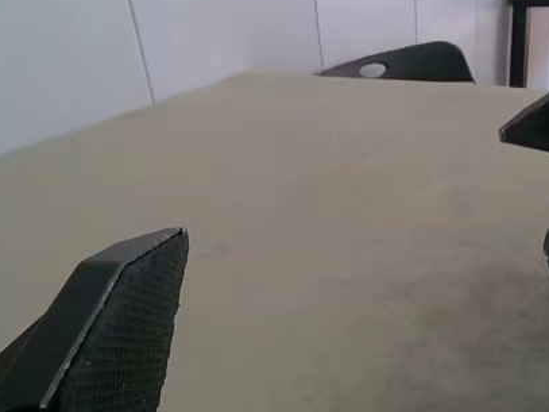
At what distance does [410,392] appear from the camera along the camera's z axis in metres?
0.206

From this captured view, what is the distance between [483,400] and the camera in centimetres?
19.6

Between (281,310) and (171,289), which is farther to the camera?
(281,310)

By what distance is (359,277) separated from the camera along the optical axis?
0.934ft

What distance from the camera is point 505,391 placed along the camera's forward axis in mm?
199

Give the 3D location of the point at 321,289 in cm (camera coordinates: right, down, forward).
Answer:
(2.5, 4.4, 27.9)

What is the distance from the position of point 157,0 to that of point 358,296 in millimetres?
628

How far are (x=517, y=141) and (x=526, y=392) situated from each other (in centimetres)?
10.3

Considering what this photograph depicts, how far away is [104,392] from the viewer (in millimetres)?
71

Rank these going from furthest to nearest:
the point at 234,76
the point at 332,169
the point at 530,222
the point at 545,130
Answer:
the point at 234,76
the point at 332,169
the point at 530,222
the point at 545,130

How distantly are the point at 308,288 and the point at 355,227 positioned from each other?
72 mm

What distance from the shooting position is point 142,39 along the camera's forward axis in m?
0.757

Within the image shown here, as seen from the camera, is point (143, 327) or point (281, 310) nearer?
point (143, 327)

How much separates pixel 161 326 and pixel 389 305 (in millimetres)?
185

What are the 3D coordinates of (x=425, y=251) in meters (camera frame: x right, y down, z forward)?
(0.087, 0.027, 0.298)

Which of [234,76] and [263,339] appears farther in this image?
[234,76]

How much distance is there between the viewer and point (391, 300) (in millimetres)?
262

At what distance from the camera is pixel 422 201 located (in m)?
0.358

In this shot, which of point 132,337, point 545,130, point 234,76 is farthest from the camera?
point 234,76

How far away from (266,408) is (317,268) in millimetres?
103

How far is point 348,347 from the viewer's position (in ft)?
0.772

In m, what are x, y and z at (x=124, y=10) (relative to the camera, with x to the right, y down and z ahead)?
(-0.203, -0.267, 0.730)

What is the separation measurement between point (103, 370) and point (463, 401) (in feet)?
0.547
